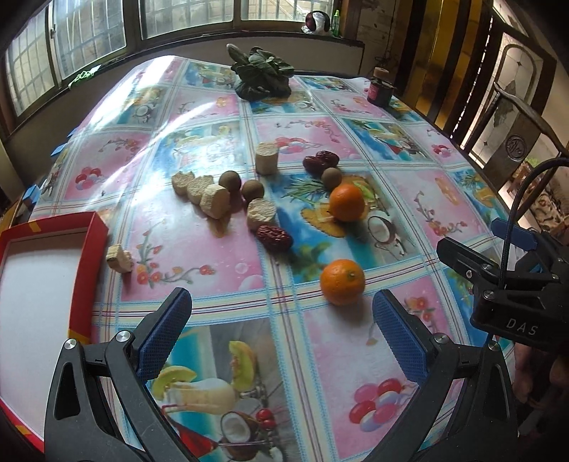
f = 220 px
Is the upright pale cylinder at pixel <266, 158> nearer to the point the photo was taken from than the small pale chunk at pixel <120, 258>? No.
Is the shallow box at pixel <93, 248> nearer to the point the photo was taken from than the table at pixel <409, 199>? Yes.
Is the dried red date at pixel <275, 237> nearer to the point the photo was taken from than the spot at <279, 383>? No.
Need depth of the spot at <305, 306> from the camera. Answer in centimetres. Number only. 15.4
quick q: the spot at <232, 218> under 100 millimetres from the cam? No.
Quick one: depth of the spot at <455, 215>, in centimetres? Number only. 22.1
